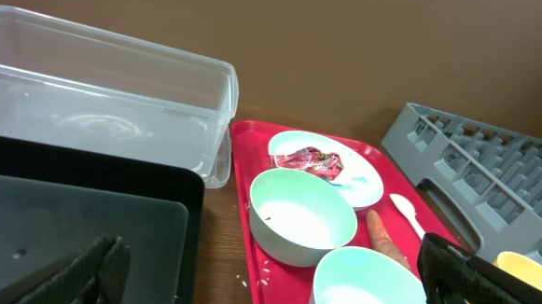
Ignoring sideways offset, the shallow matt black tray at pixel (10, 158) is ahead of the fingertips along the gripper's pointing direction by 18.0 cm.
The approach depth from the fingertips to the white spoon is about 29.5 cm.
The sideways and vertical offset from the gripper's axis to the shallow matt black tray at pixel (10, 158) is 25.3 cm left and 6.9 cm down.
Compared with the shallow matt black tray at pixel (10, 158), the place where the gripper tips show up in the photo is lower.
